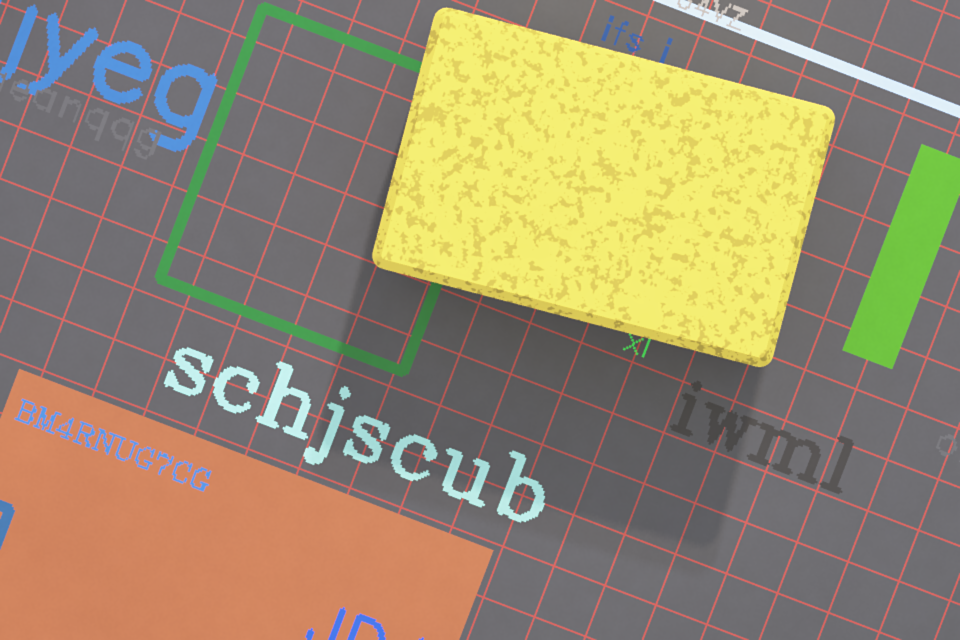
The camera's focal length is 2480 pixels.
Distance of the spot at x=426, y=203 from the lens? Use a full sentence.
Judging by eye, the spot at x=426, y=203 is 51.5 centimeters from the camera.
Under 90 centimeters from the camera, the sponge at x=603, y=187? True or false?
True
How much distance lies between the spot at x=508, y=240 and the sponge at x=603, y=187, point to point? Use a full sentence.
A straight line from the spot at x=508, y=240 to the sponge at x=603, y=187 would be 2.3 centimeters long.
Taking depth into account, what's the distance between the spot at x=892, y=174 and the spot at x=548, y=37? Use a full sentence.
The spot at x=548, y=37 lies at a distance from the spot at x=892, y=174 of about 8.8 centimeters.
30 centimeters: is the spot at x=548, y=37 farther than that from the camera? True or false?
True
